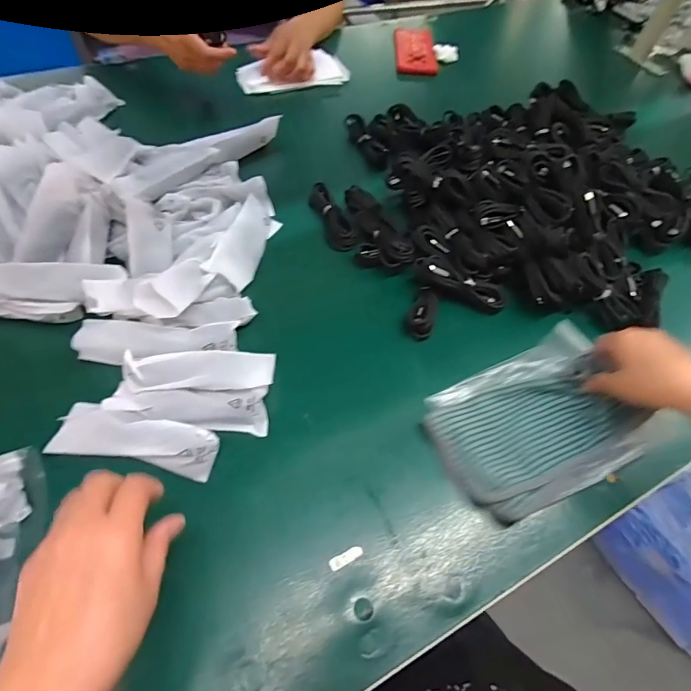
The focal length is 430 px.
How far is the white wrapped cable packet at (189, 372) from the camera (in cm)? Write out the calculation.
Opposite edges: (121, 370), (274, 370)
Real span ≈ 15.2 cm
Span in the image = 274 - 121 = 153 px
Distance from the camera = focal length × real span / span in the image = 430 × 15.2 / 153 = 42.7 cm
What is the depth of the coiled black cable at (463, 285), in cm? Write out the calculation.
Opposite edges: (414, 263), (504, 305)
Real span ≈ 11.9 cm
Span in the image = √((504 - 414)² + (305 - 263)²) = 99 px
Distance from the camera = focal length × real span / span in the image = 430 × 11.9 / 99 = 51.7 cm
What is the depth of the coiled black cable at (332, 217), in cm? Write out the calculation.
Opposite edges: (314, 184), (348, 251)
Real span ≈ 10.2 cm
Span in the image = √((348 - 314)² + (251 - 184)²) = 75 px
Distance from the camera = focal length × real span / span in the image = 430 × 10.2 / 75 = 58.5 cm
